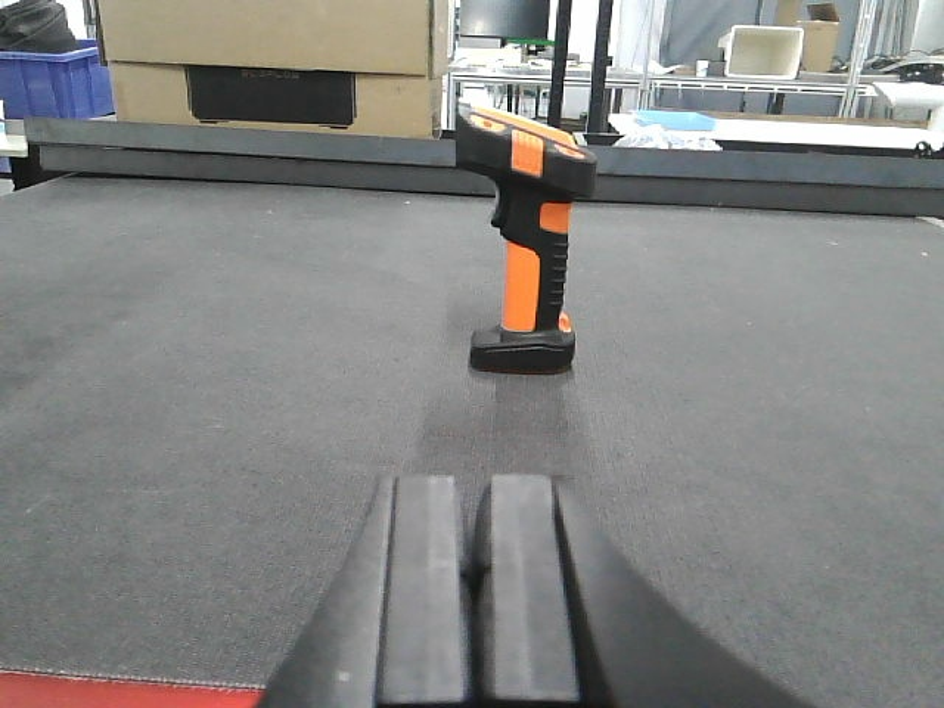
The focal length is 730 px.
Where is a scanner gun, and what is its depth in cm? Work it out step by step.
Position in the image: (522, 245)
Edge pixels: (511, 371), (528, 120)
Apparent span = √((528 − 511)² + (371 − 120)²) = 252 px
True span ≈ 17.6 cm
Depth = focal length × true span / apparent span = 730 × 17.6 / 252 = 51.0 cm
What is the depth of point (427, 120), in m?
1.108
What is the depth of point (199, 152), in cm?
110.9
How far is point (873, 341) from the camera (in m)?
0.614
